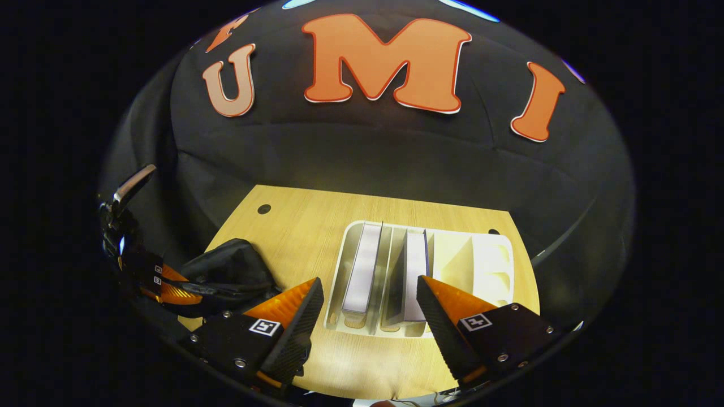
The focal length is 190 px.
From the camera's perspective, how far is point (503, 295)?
0.222 m

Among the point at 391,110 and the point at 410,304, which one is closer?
the point at 410,304

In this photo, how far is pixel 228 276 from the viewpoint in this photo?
1.137 ft

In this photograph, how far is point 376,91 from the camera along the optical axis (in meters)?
0.314

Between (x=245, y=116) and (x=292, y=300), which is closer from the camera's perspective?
(x=292, y=300)

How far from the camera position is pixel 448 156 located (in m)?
0.429

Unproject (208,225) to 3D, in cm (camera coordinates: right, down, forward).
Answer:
(-91.3, 10.7, 78.2)

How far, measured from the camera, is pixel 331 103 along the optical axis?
358 mm

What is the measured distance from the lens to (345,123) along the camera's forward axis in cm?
40.7

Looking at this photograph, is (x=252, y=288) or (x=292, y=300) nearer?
(x=292, y=300)

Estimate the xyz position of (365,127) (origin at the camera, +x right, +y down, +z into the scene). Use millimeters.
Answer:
(3, -228, 408)

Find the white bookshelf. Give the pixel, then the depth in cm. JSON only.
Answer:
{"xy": [498, 265], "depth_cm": 26.2}

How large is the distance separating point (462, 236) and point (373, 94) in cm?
38.2

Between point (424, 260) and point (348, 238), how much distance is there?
0.154m

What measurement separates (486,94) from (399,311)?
1.576ft

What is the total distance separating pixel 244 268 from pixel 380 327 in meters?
0.363

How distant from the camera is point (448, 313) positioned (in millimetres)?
84

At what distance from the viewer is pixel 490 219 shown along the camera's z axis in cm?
54.8
